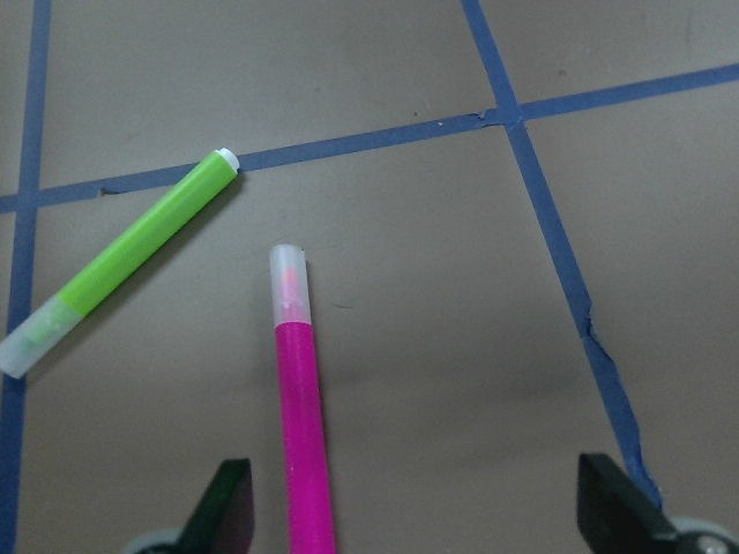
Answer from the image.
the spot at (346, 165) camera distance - 26.0 centimetres
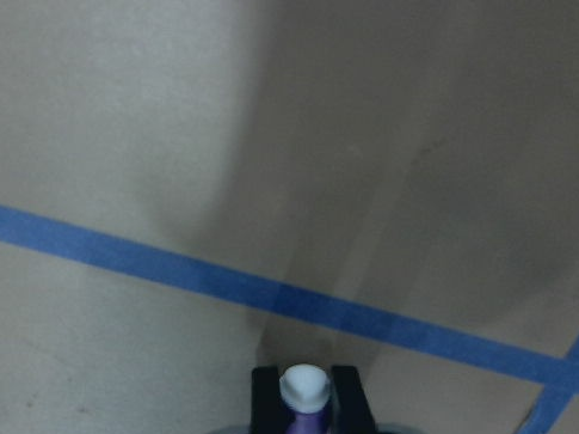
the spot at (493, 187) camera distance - 14.0 centimetres
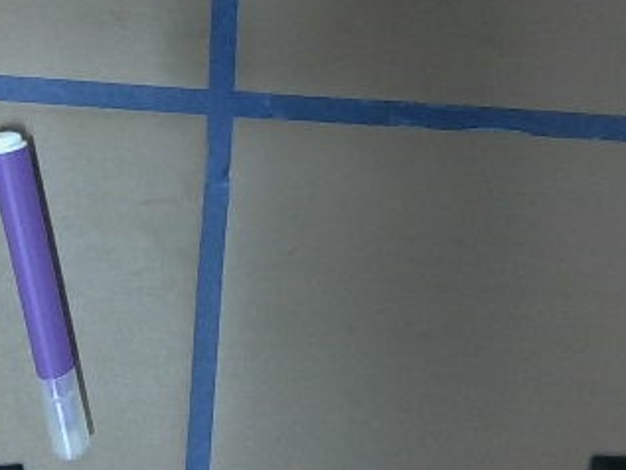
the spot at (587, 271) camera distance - 38.1 centimetres
